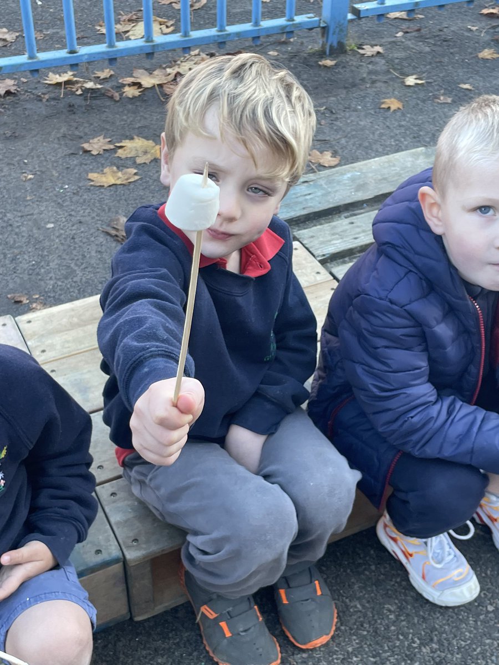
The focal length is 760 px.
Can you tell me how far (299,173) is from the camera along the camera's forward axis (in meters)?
1.75

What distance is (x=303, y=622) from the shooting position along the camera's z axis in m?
1.88

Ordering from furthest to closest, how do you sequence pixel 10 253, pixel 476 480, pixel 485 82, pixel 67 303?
pixel 485 82, pixel 10 253, pixel 67 303, pixel 476 480

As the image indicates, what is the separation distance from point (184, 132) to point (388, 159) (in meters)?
2.08

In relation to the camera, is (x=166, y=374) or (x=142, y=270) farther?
(x=142, y=270)

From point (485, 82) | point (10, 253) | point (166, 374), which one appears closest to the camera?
point (166, 374)

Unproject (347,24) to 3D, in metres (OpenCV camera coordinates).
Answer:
(0.66, -2.08, 5.09)

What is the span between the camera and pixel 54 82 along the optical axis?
4.61m

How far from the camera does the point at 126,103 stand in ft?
14.6

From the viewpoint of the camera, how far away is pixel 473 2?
580 cm

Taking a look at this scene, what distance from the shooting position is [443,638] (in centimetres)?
193

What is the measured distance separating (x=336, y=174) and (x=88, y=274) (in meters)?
1.17

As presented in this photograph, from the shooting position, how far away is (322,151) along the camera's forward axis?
13.2ft

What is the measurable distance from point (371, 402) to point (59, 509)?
2.57 feet

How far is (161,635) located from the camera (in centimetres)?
190

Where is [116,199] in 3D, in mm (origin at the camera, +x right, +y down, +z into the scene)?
(-637, -637, 3609)

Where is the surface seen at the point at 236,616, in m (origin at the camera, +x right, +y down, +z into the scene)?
(-0.03, 0.69, 1.83)

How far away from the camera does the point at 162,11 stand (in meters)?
5.55

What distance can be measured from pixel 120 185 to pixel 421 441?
7.74 feet

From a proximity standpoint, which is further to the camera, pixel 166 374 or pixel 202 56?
pixel 202 56

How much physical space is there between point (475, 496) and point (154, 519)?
31.9 inches

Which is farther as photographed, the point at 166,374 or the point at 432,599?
the point at 432,599

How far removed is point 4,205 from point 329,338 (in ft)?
6.81
